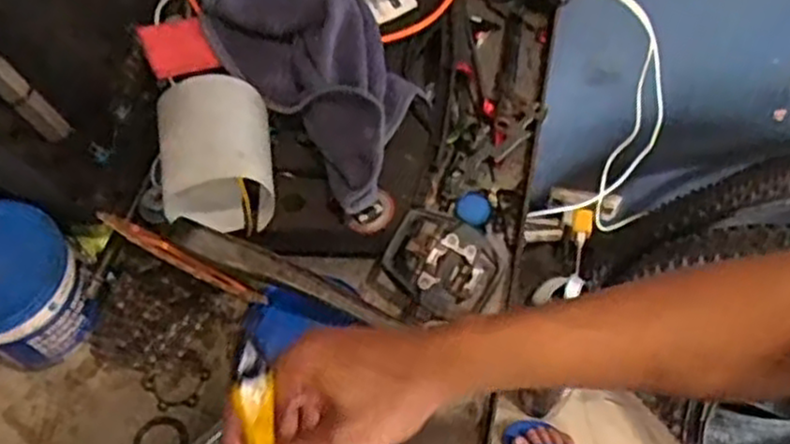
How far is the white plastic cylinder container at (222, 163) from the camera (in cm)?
57.8
